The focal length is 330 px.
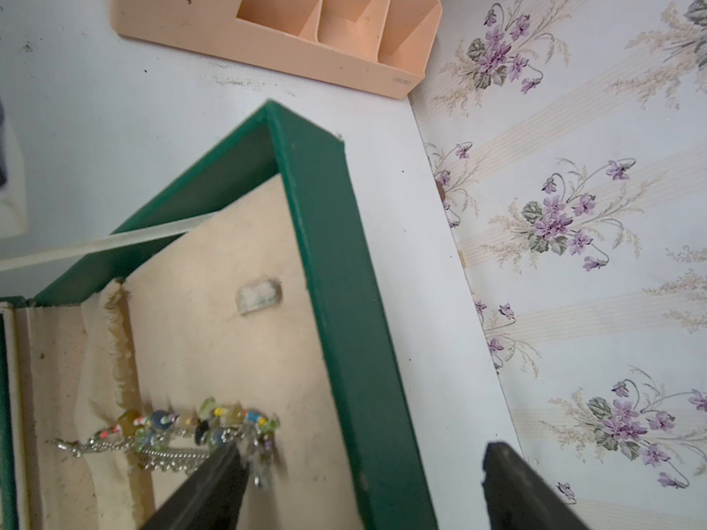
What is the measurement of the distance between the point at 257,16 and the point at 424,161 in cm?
25.2

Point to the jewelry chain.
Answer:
(189,432)

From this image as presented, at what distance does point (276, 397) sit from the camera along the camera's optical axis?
0.332 feet

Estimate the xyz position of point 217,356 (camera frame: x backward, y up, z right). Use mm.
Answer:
(-118, -30, -48)

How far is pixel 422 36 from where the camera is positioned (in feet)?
1.34

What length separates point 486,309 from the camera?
470 mm

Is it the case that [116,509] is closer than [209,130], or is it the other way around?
[116,509]

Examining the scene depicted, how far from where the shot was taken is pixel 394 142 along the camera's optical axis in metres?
0.43

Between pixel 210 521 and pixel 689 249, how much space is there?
1.421 ft

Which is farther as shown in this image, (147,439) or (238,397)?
(147,439)

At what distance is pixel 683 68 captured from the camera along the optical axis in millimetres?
300

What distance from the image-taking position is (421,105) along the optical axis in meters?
0.49

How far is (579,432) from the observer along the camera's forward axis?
41.2cm

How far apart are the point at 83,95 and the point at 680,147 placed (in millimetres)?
503

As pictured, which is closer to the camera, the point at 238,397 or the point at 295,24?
the point at 238,397

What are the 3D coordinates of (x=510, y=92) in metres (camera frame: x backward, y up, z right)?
(-0.408, 0.196, 0.192)

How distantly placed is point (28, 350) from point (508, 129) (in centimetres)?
47.6

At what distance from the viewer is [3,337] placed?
0.527 feet
